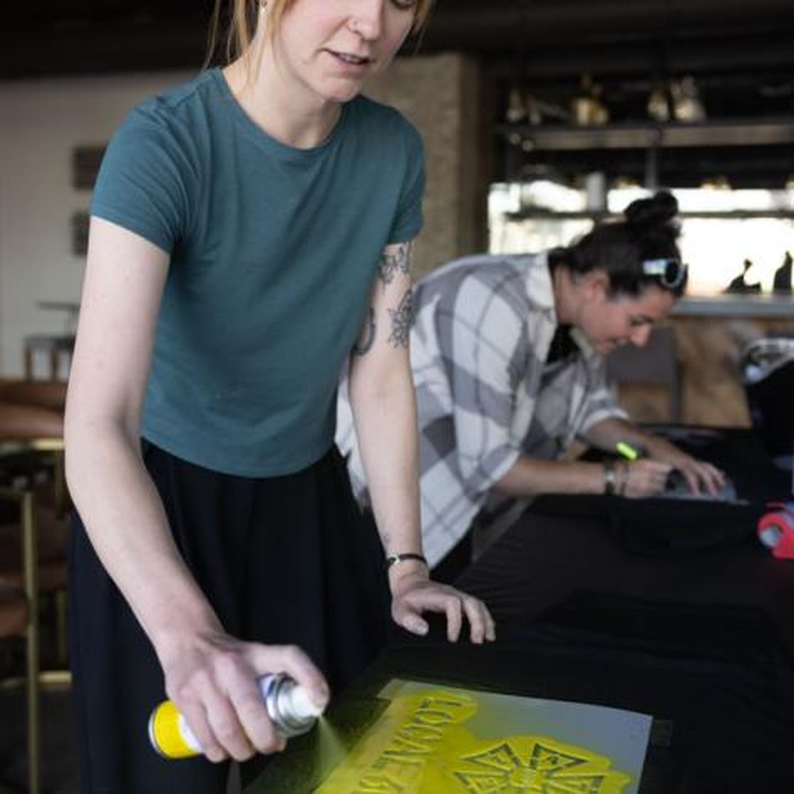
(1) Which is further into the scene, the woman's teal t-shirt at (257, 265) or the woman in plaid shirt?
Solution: Seen from the camera, of the woman's teal t-shirt at (257, 265) and the woman in plaid shirt the further one is the woman in plaid shirt.
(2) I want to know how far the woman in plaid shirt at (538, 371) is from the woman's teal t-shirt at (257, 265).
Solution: The real-world distance between the woman in plaid shirt at (538, 371) and the woman's teal t-shirt at (257, 265) is approximately 3.9 feet.
